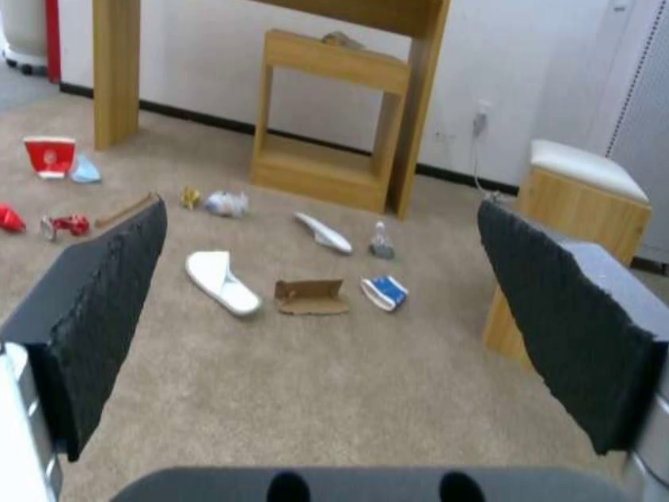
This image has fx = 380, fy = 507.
> I'd like the distance from the camera to the cardboard scrap located at column 306, row 297. Roughly is fine.
41in
> what length is the cardboard scrap located at column 306, row 297
Roughly is fine.
8in
